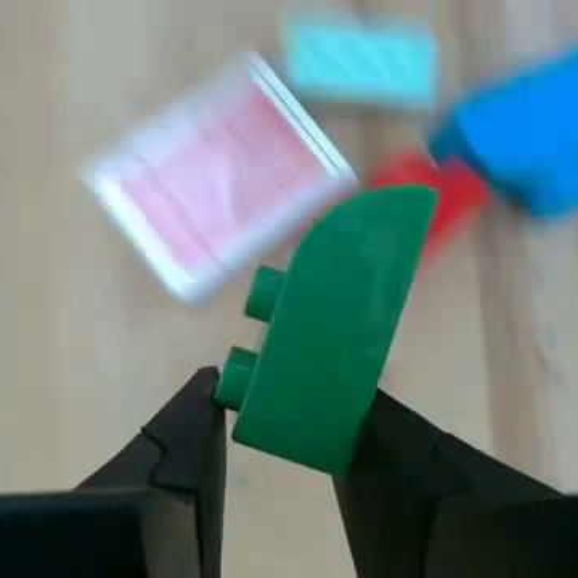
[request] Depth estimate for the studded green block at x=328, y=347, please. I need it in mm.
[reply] 81
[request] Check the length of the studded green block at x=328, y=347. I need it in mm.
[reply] 43
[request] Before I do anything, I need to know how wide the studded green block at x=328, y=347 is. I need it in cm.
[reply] 2.3
